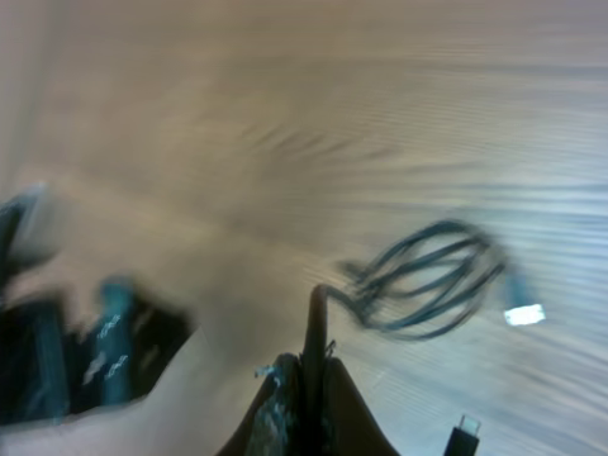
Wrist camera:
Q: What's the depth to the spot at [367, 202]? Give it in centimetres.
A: Somewhere near 39.9 centimetres.
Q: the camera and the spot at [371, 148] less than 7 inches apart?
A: No
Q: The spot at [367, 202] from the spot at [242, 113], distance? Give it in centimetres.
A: Somewhere around 19.9 centimetres.
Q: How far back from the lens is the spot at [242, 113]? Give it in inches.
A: The depth is 19.4 inches.
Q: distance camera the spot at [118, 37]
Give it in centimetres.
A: It's about 63.6 centimetres away.
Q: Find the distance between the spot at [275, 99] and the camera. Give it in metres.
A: The camera is 0.471 metres from the spot at [275, 99].
